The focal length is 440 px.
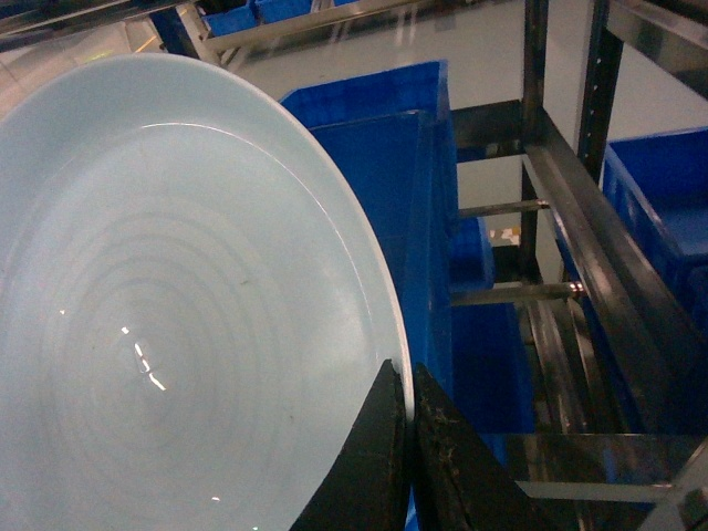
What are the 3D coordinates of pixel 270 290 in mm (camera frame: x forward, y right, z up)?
(120, -24, -4)

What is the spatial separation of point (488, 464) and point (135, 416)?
112mm

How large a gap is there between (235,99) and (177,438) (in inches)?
3.79

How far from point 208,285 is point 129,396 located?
4.5cm

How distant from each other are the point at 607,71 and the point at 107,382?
37.04 inches

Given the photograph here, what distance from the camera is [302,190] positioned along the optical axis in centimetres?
11.2

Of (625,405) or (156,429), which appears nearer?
(156,429)

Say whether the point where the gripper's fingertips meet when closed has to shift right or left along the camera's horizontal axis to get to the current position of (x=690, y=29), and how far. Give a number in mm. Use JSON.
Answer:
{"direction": "right", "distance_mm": 364}

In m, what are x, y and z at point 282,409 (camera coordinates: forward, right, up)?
(0.117, -0.021, -0.036)

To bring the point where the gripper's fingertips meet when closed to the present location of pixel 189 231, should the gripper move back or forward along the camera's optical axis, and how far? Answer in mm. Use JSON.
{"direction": "forward", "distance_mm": 29}

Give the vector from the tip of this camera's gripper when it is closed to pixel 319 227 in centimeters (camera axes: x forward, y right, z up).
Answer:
(0.9, -1.9, 3.5)

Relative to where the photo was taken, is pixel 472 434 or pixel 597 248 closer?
pixel 472 434

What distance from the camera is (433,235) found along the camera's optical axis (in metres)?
0.330

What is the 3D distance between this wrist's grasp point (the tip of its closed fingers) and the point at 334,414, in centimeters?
2.1

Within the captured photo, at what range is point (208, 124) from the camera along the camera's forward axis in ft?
0.404

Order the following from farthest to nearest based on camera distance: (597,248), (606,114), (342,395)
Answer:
(606,114), (597,248), (342,395)

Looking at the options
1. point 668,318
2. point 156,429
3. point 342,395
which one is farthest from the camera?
point 668,318

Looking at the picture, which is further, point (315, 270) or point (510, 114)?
point (510, 114)

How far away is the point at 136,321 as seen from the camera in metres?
0.138

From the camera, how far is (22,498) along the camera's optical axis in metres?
0.136

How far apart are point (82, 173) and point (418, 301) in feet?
0.557

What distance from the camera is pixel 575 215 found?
2.089ft

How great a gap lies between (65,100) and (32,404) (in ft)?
0.314

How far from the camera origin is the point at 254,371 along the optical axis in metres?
0.122

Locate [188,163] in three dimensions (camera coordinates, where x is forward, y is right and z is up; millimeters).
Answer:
(129, -50, 32)

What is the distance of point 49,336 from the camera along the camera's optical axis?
0.145 meters

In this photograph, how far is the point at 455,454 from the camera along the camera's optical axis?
0.233 ft
